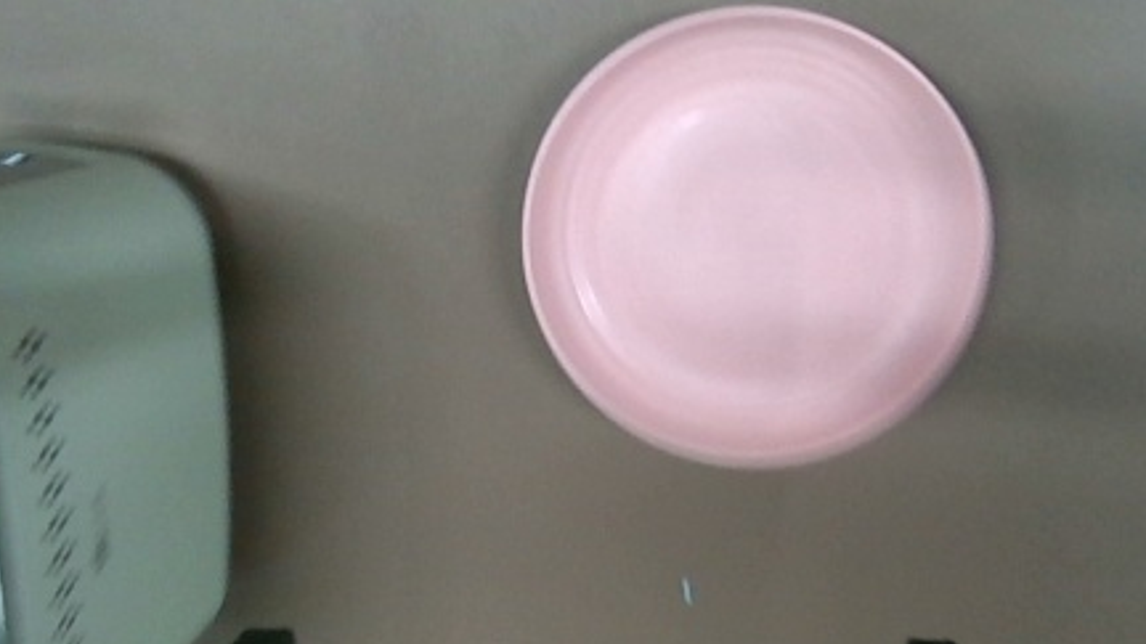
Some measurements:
[request] Not the length, the width: how wide is the pink plate at 760,226? Tell me briefly.
[reply] Just about 7.9 in.
[request] Quick one: depth of the pink plate at 760,226? Answer in a sentence.
[reply] It's roughly 18.0 in from the lens.
